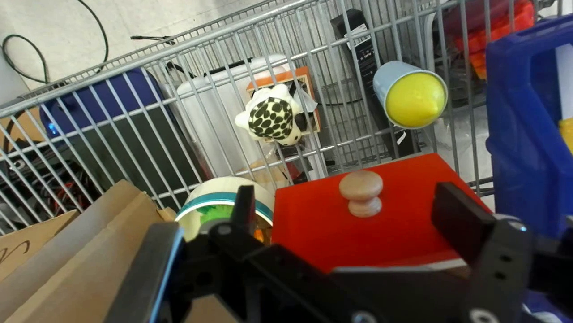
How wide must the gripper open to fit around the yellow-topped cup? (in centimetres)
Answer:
4.6 cm.
